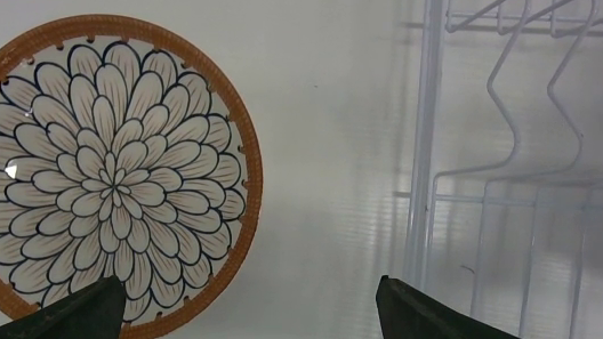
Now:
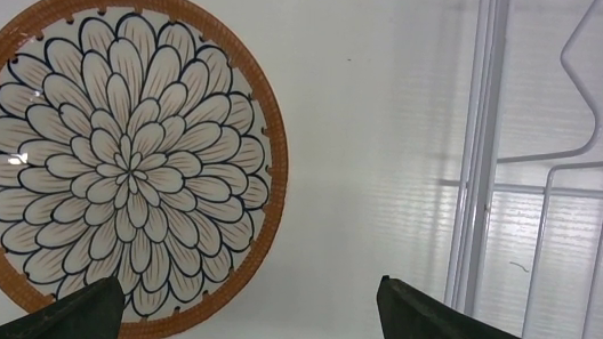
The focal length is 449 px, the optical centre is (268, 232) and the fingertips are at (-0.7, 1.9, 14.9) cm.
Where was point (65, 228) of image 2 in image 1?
[50, 240]
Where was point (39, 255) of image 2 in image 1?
[24, 265]
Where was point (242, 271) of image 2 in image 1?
[221, 276]
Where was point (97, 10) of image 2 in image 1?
[86, 38]
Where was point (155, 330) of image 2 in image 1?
[139, 334]
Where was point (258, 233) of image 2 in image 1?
[235, 242]
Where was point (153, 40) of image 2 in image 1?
[138, 66]
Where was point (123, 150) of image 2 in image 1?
[108, 166]
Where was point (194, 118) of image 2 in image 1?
[175, 137]
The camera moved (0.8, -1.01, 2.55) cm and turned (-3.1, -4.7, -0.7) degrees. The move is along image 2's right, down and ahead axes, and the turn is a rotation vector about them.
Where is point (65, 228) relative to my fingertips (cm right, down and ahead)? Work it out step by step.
In image 1: (50, 240)
Lens distortion: small
With the camera's turn undone = (50, 240) rotated by (3.1, 4.7, 0.7) degrees = (94, 213)
Shift in x = 94 − 65 = 29 px
Pixels from centre = 94 − 268 = -174 px
Depth = (focal length × move right − pixels from centre × move ahead) ÷ shift = (449 × 0.8 − (-174) × 2.55) ÷ 29 = (359.2 − (-443.7)) ÷ 29 = 802.9 ÷ 29 = 27.7 cm
Right of the camera = (x − centre x) × depth ÷ focal length = (65 − 268) × 27.7 ÷ 449 = -12.5 cm
Down from the camera = (y − centre y) × depth ÷ focal length = (228 − 232) × 27.7 ÷ 449 = -0.2 cm
From the fingertips = (right, down, depth) − fingertips = (-12.5, -0.2, 27.7) − (-0.7, 1.9, 14.9) = (-11.8, -2.1, 12.8) cm
Between the fingers? no
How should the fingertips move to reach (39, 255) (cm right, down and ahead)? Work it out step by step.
In image 1: (24, 265)
Lens distortion: small
With the camera's turn undone = (24, 265) rotated by (3.1, 4.7, 0.7) degrees = (70, 237)
Shift in x = 70 − 39 = 31 px
Pixels from centre = 70 − 268 = -198 px
Depth = (focal length × move right − pixels from centre × move ahead) ÷ shift = (449 × 0.8 − (-198) × 2.55) ÷ 31 = (359.2 − (-504.9)) ÷ 31 = 864.1 ÷ 31 = 27.9 cm
Right of the camera = (x − centre x) × depth ÷ focal length = (39 − 268) × 27.9 ÷ 449 = -14.2 cm
Down from the camera = (y − centre y) × depth ÷ focal length = (255 − 232) × 27.9 ÷ 449 = 1.4 cm
From the fingertips = (right, down, depth) − fingertips = (-14.2, 1.4, 27.9) − (-0.7, 1.9, 14.9) = (-13.5, -0.5, 13.0) cm
Between the fingers? no
